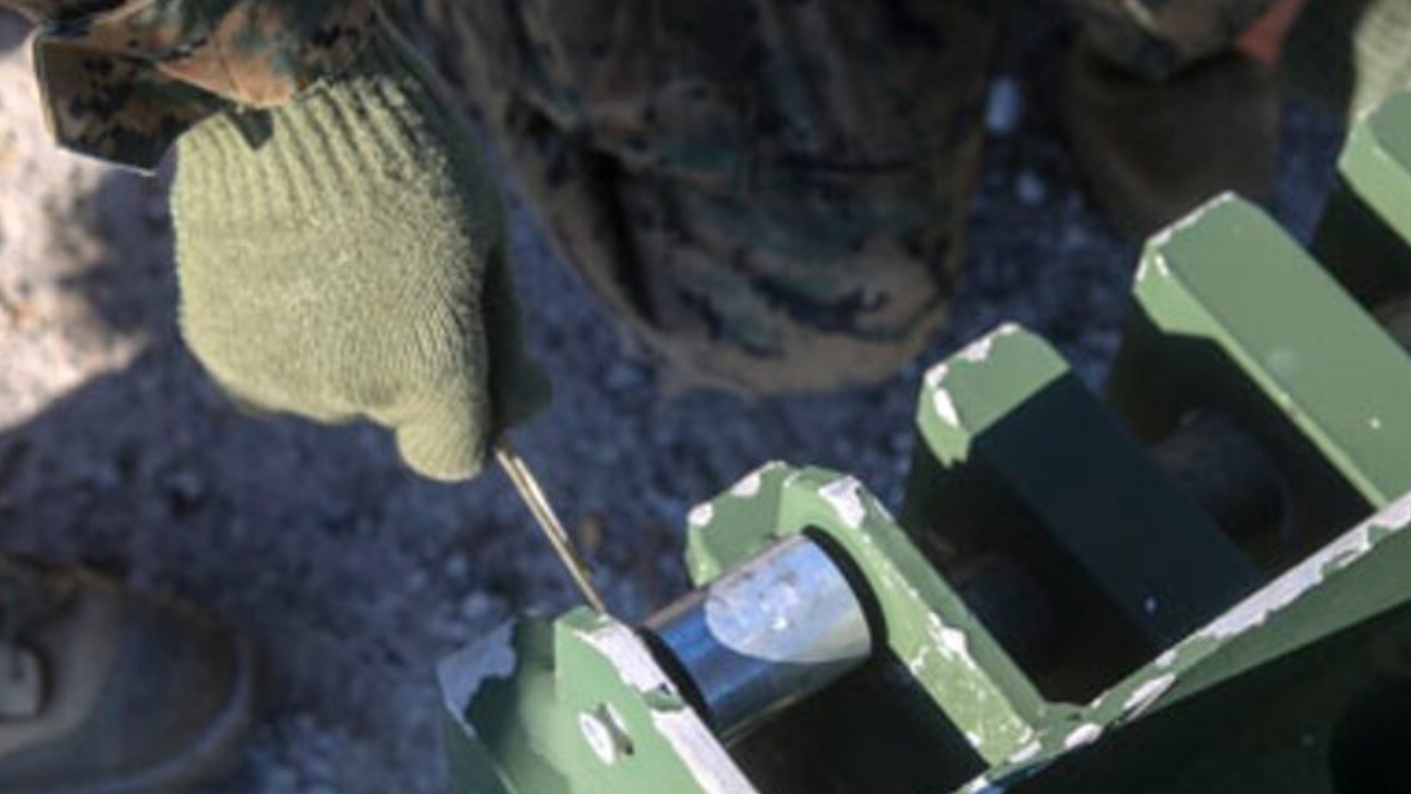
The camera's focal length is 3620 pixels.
The metal pin at pixel (546, 520) lies at roughly 1.28 metres from the camera.
